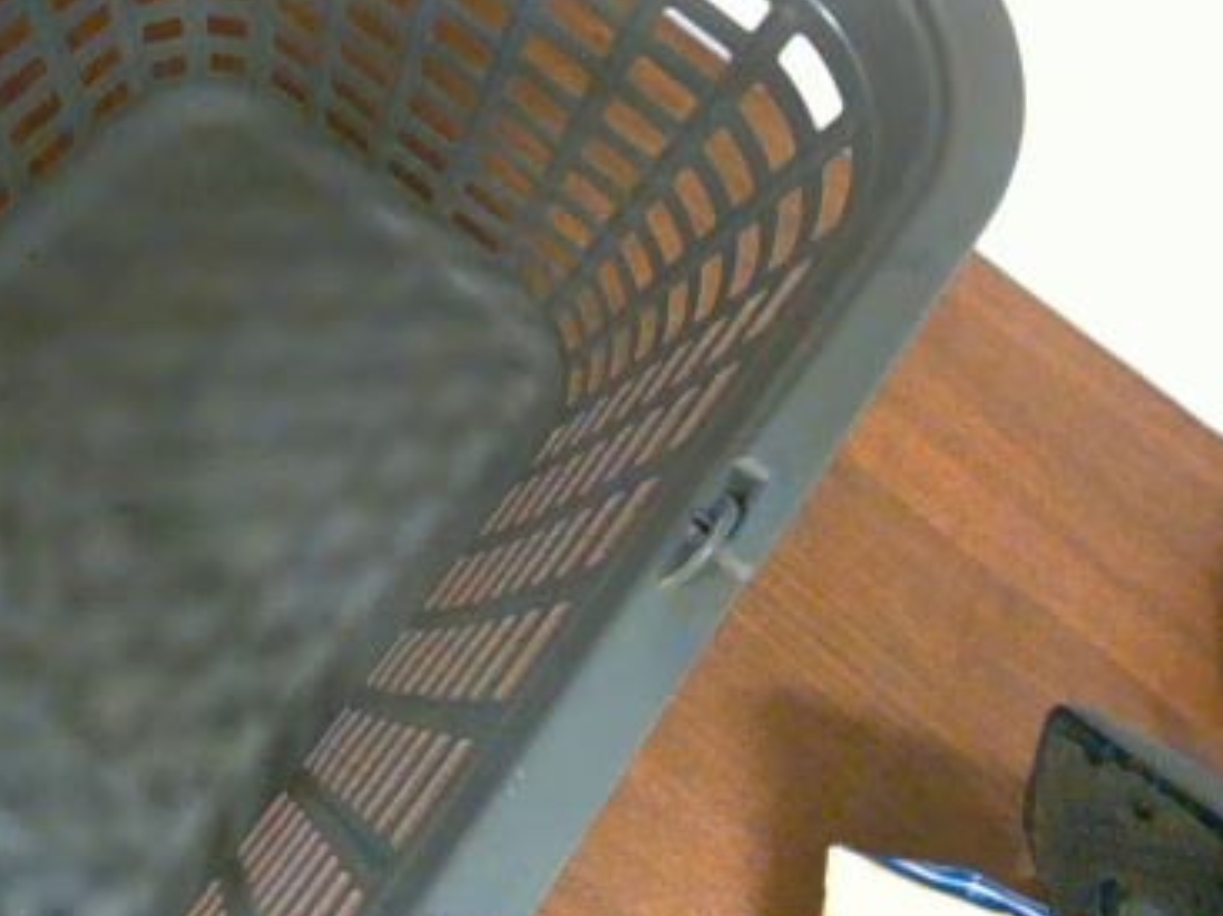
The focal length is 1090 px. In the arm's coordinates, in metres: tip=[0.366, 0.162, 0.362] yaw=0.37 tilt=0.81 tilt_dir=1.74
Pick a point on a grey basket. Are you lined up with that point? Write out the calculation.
Grey basket: pixel (837, 289)
Where the gripper would land if lowered straight down: (328, 765)
Offset right in the image ≈ 0.097 m
Offset up in the image ≈ 0.102 m
Image right, in the arm's axes = (cos(yaw), sin(yaw)) = (cos(0.37), sin(0.37)) = (0.932, 0.362)
Image up, in the arm's axes = (-sin(yaw), cos(yaw)) = (-0.362, 0.932)
Move = offset right × image right + offset up × image up = 0.097 × (0.932, 0.362) + 0.102 × (-0.362, 0.932) = (0.053, 0.130) m
Target = tip + move = (0.366, 0.162) + (0.053, 0.130) = (0.419, 0.292) m
Distance to move = √(0.053² + 0.130²) = 0.140 m
Lined up (within 0.02 m)? 0.140 ≥ 0.02, so no
